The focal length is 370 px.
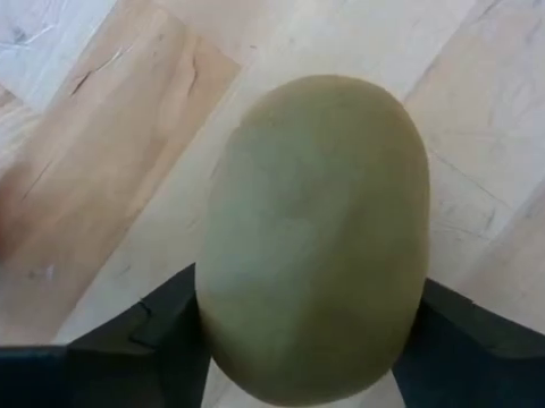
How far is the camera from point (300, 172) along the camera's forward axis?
2.61 inches

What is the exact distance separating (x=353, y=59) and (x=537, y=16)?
0.05 metres

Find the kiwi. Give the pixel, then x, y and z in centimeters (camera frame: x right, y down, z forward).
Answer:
(315, 231), at (0.7, 0.5, 6.5)

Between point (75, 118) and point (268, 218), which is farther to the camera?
point (75, 118)

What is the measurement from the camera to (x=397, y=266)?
0.07 metres

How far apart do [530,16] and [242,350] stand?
11.7 cm

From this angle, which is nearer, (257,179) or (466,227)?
(257,179)

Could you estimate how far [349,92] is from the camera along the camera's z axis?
0.07 meters

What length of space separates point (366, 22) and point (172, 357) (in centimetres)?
10.0

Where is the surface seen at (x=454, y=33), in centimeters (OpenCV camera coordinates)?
(5.1, -4.8, 10.5)

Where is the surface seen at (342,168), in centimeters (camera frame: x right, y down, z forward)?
(1.2, -0.6, 6.6)

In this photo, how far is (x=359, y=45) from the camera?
106 mm

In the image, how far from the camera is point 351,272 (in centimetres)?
6.6

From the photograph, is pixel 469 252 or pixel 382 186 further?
pixel 469 252

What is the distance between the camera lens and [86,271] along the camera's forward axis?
112 millimetres

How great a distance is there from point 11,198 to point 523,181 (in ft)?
0.50

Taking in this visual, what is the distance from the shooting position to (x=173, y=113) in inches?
4.27

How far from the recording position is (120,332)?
0.201 feet
